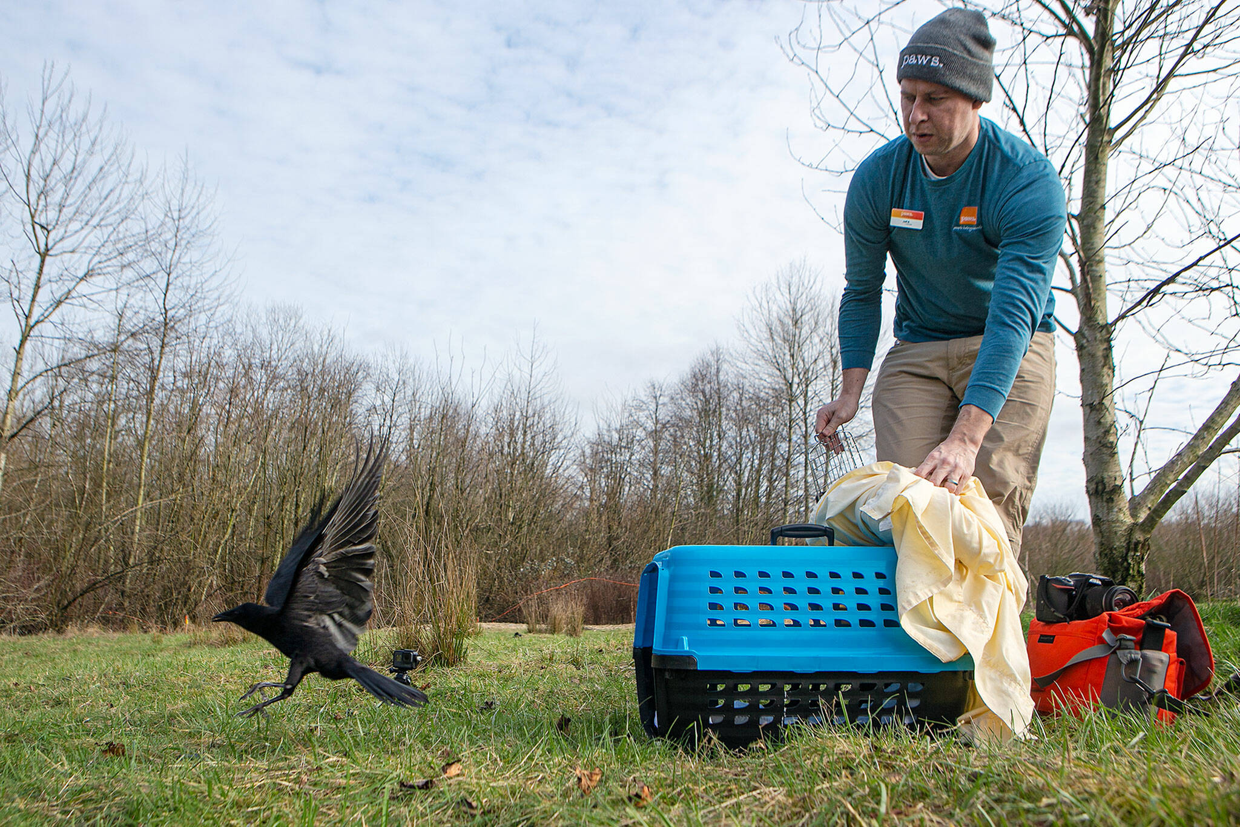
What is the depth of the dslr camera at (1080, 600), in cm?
248.8
